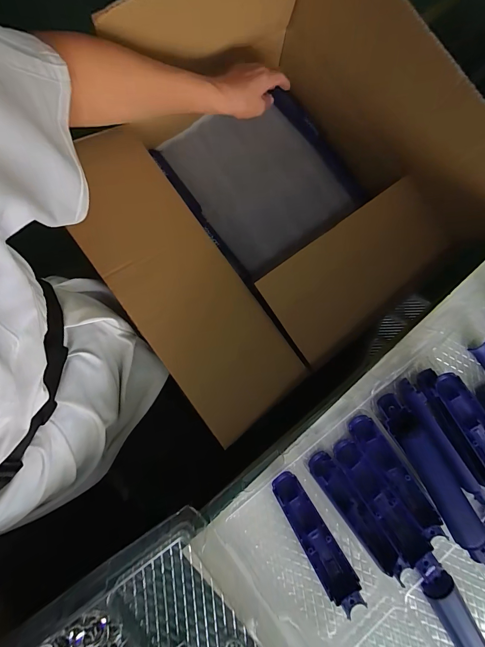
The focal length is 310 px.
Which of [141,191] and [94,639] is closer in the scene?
[94,639]

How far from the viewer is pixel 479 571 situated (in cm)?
39.8

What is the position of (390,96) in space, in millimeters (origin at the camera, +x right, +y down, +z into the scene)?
(252, -388, 501)

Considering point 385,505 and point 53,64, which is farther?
point 385,505

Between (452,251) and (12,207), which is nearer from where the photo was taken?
(12,207)

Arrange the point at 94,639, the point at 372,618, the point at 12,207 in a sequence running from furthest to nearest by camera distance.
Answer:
1. the point at 372,618
2. the point at 94,639
3. the point at 12,207

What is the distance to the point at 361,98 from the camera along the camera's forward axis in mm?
556

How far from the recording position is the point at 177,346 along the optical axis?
1.574ft

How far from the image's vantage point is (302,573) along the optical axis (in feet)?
1.241

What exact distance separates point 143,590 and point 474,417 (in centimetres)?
43.3

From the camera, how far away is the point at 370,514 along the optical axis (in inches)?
14.45

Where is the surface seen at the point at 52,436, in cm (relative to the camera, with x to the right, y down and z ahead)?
(-20.6, 12.2, 34.5)

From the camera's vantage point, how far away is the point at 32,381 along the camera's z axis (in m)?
0.291

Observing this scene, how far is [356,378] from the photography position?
1.302 feet

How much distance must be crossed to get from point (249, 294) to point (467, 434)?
35.4cm

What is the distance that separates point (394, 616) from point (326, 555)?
127mm

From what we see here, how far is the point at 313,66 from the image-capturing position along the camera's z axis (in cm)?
57.7

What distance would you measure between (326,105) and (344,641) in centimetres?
87.4

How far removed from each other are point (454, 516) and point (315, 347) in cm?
27.8

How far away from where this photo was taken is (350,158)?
2.215ft

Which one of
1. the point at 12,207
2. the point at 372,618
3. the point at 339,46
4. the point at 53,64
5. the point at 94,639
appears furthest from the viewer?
the point at 339,46

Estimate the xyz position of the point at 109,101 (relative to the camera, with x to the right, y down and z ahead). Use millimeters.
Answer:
(-159, -266, 362)

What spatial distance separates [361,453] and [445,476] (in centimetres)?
10.3
